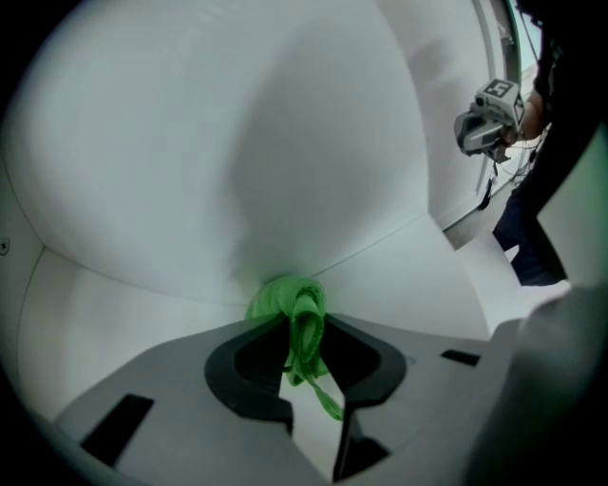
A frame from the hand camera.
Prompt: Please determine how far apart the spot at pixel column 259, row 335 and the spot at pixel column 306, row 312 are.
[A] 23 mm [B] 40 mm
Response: [B]

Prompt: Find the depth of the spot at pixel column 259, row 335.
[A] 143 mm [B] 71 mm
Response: [B]

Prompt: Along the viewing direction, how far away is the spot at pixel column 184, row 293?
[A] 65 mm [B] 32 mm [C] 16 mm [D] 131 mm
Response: [D]

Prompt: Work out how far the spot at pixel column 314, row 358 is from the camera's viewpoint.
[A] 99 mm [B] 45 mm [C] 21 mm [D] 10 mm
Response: [A]

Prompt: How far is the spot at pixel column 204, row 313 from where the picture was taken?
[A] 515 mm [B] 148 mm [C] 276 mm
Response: [B]

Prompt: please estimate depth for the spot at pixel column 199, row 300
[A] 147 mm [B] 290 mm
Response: [A]

